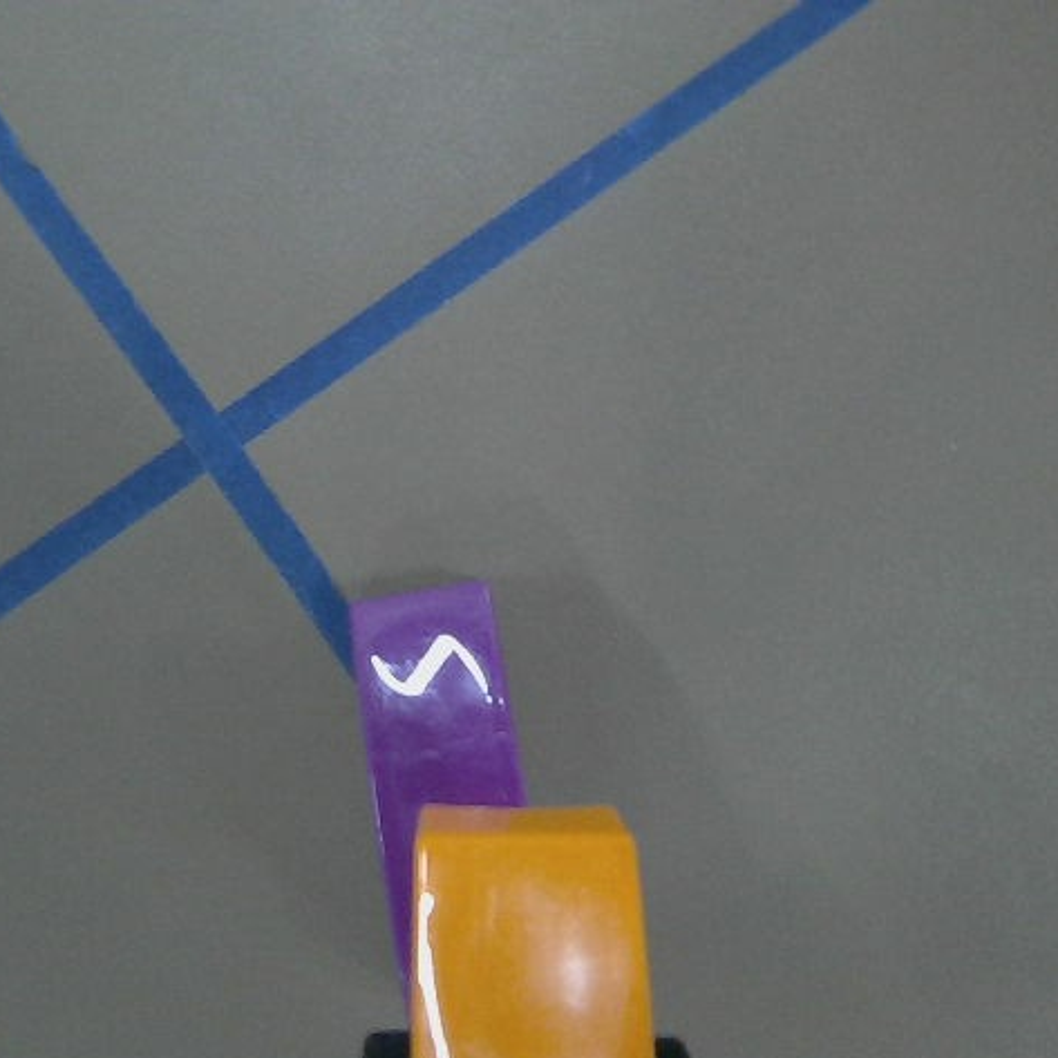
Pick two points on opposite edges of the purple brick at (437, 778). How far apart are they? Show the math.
Physical span ~ 2.9 cm
Opposite edges: (375, 788), (519, 767)
Apparent span = sqrt((519 - 375)**2 + (788 - 767)**2) = 146 px
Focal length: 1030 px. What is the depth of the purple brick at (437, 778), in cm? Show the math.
Distance = focal length * physical span / apparent span = 1030 * 2.9 / 146 = 20.5 cm
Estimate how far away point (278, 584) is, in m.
0.24
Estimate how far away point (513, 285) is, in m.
0.24
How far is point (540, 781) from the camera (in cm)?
23.9
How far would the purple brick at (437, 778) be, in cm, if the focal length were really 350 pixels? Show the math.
Distance = focal length * physical span / apparent span = 350 * 2.9 / 146 = 7.0 cm
